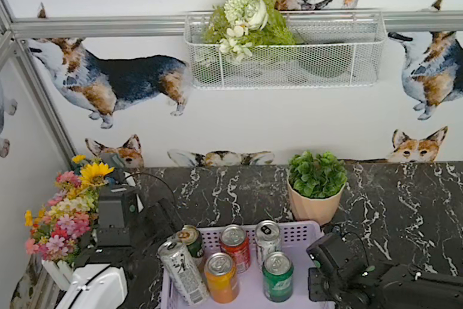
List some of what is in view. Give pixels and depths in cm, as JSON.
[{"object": "white flower fern bouquet", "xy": [249, 18], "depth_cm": 78.9}, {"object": "green plant in pink pot", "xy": [316, 182], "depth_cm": 101.9}]
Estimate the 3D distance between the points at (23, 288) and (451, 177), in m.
1.096
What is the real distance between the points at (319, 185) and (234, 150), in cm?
33.0
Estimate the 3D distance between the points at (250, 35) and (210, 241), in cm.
45.5
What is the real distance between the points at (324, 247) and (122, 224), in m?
0.321
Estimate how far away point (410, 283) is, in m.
0.636
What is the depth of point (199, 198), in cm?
117.4
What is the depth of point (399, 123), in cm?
117.6
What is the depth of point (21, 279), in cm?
99.8
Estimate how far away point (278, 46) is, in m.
0.852
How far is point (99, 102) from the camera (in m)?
1.112
